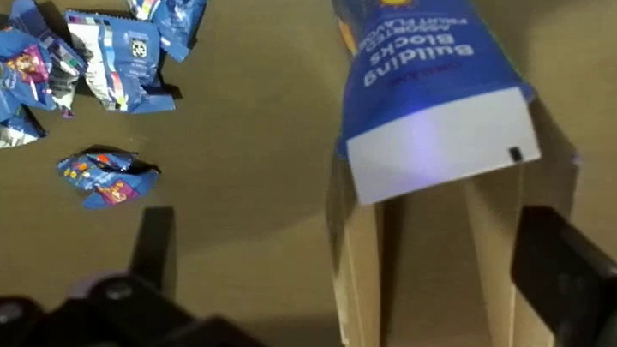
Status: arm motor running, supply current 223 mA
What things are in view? Small blue packets, a larger blue bag, cardboard, dark gripper parts
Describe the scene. Several small, shiny blue packets lie on a brown surface at the upper left. A larger blue bag with a white end, labelled as assorted building blocks, is at the upper right above some upright cardboard pieces. Dark gripper parts show at the lower edges of the view.
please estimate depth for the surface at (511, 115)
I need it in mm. 184 millimeters
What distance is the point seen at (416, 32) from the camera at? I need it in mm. 223 millimeters
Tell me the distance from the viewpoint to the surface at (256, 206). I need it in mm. 509 millimeters
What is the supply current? The supply current is 223 mA.
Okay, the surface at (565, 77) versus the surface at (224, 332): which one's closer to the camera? the surface at (224, 332)
